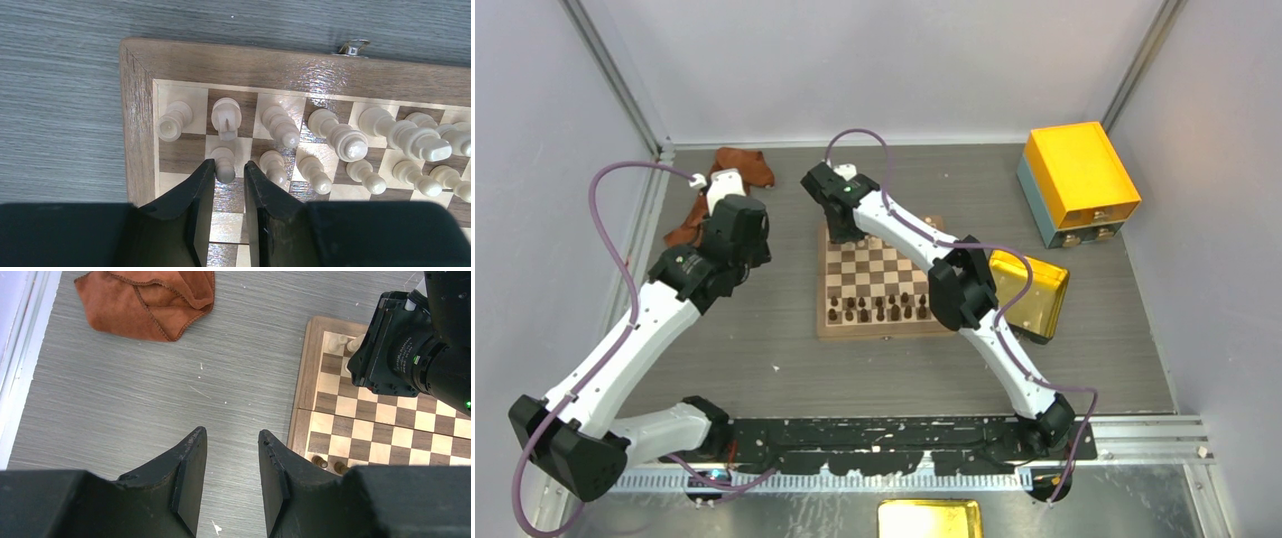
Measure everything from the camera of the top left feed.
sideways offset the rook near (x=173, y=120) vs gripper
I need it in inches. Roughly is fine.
Left by 1 in

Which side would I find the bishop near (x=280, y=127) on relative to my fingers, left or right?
Right

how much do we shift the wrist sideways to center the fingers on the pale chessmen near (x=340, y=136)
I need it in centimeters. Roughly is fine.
Right by 5 cm

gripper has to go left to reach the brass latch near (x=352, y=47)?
No

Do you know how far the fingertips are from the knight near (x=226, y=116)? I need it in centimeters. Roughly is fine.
Around 4 cm

